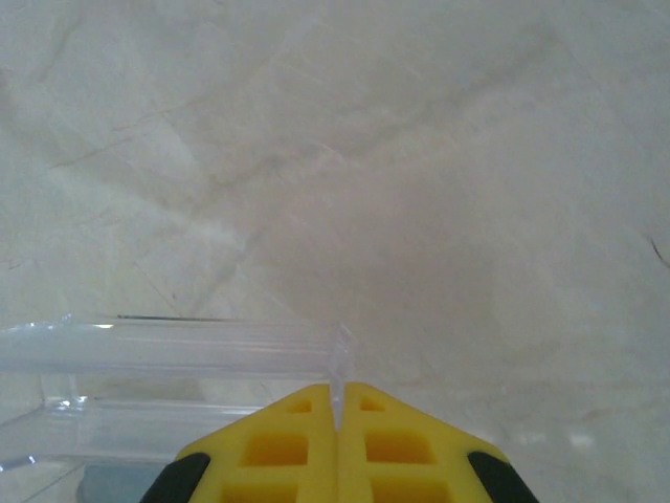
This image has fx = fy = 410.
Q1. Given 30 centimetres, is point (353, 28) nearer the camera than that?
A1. Yes.

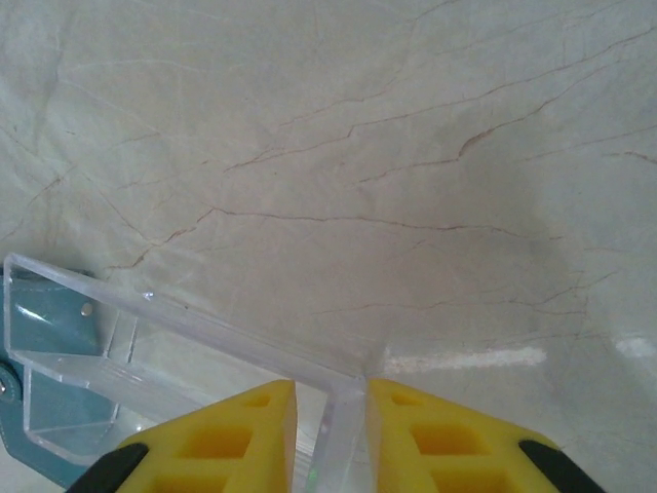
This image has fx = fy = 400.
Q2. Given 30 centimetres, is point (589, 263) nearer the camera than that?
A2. Yes.

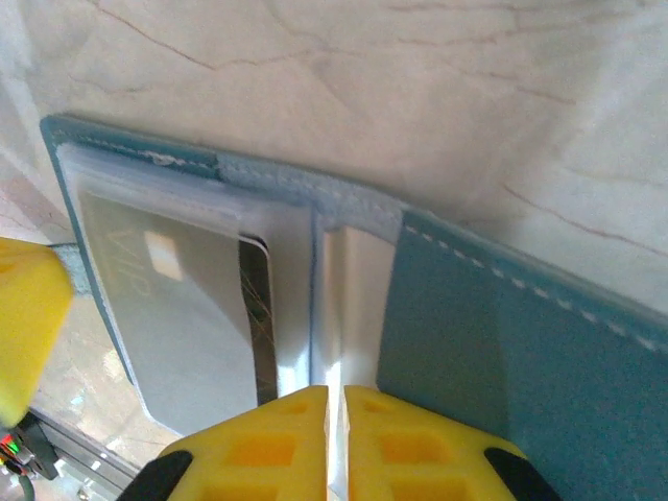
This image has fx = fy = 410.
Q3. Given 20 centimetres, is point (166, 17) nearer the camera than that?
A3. Yes.

